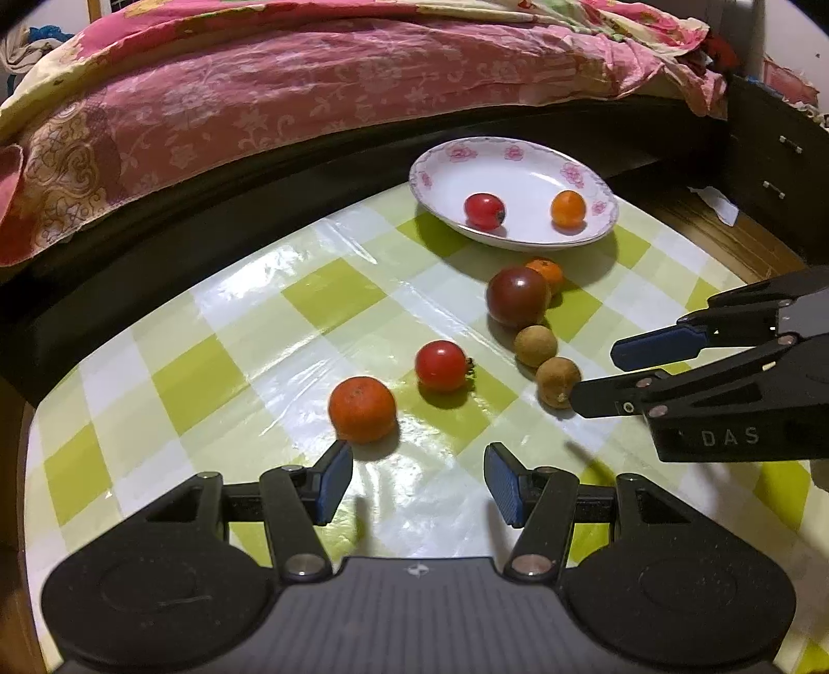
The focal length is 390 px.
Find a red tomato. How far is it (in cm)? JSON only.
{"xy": [441, 363], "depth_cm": 20.6}
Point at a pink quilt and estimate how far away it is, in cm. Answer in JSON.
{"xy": [159, 125], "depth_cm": 19.6}
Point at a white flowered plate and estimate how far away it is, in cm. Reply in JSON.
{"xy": [525, 174], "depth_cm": 34.9}
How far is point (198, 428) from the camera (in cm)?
19.8
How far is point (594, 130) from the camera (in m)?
0.481
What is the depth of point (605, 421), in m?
0.206
